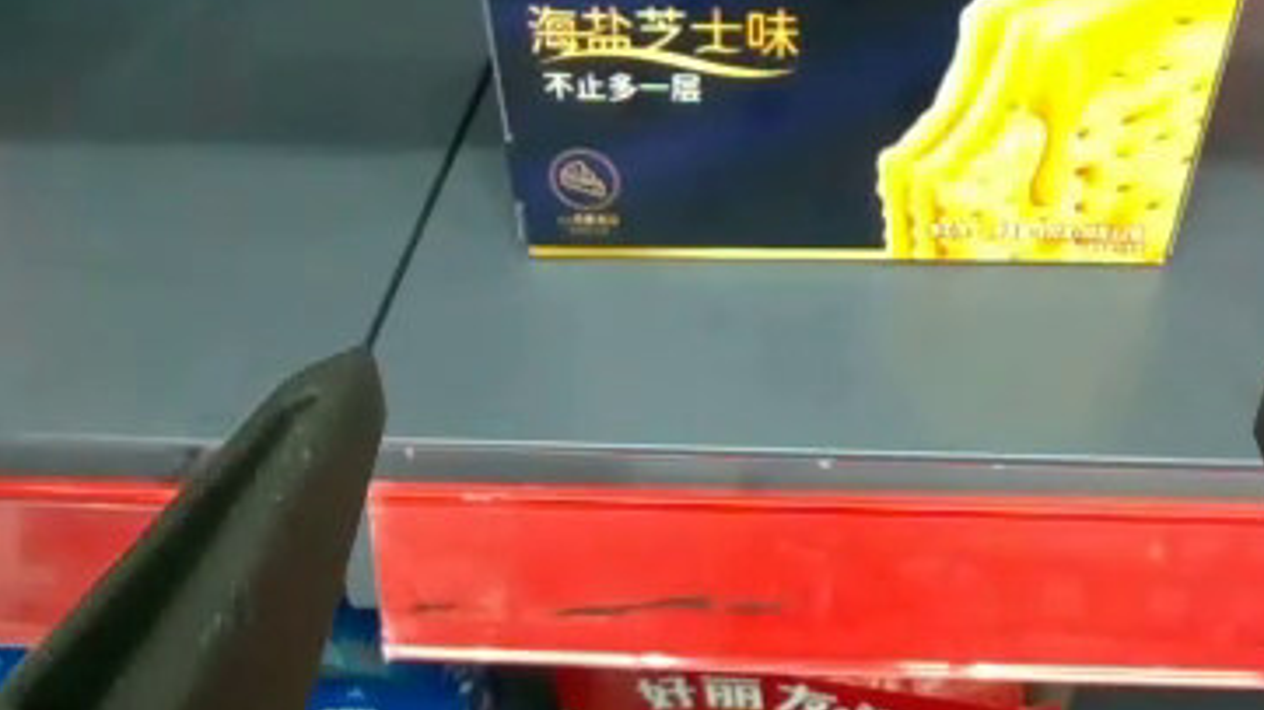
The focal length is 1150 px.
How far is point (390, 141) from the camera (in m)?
0.348
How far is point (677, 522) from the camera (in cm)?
24.2
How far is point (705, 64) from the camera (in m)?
0.262
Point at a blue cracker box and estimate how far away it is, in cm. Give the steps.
Location: (880, 26)
Endpoints: (488, 31), (1234, 31)
Apparent size = 1234 − 488 = 746 px
Actual size ≈ 16.6 cm
Depth = focal length × actual size ÷ apparent size = 1150 × 16.6 ÷ 746 = 25.6 cm
